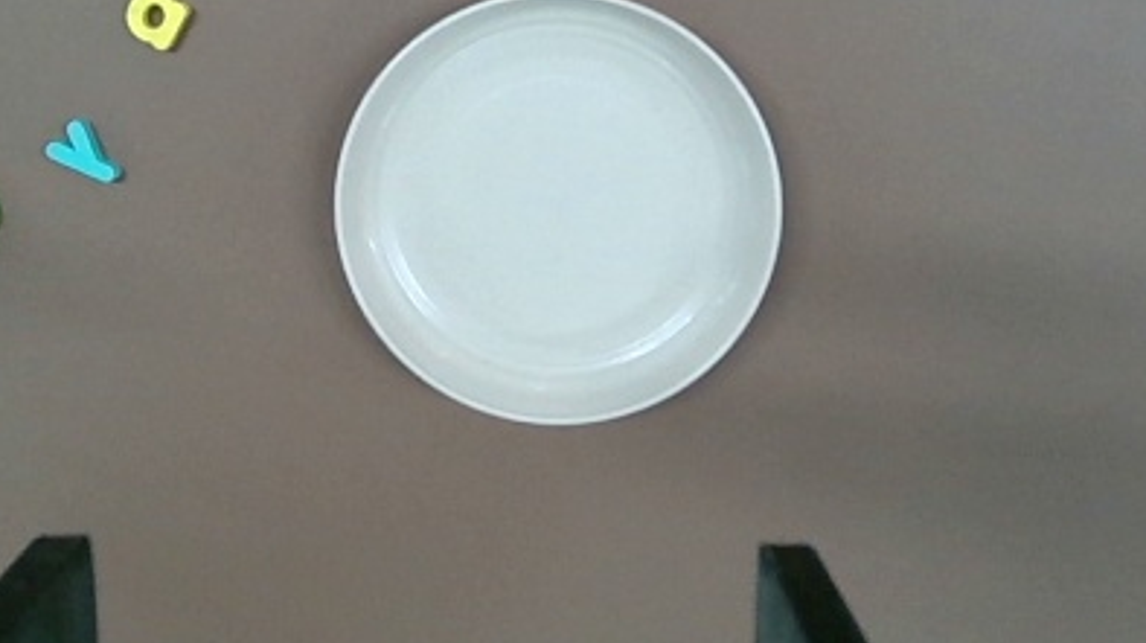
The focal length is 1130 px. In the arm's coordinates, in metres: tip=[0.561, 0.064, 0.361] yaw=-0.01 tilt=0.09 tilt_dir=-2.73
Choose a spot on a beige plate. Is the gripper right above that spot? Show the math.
Beige plate: pixel (562, 205)
Going straight down, the gripper lands at: (542, 169)
Offset right in the picture ≈ 0.009 m
Offset up in the picture ≈ -0.017 m
Picture right, in the arm's axes = (cos(yaw), sin(yaw)) = (cos(-0.01), sin(-0.01)) = (1.000, -0.010)
Picture up, in the arm's axes = (-sin(yaw), cos(yaw)) = (0.010, 1.000)
Move = offset right × picture right + offset up × picture up = 0.009 × (1.000, -0.010) + (-0.017) × (0.010, 1.000) = (0.009, -0.017) m
Goal = tip + move = (0.561, 0.064) + (0.009, -0.017) = (0.570, 0.047) m
Distance to move = √(0.009² + (-0.017)²) = 0.019 m
Lined up (within 0.02 m)? 0.019 < 0.02, so yes
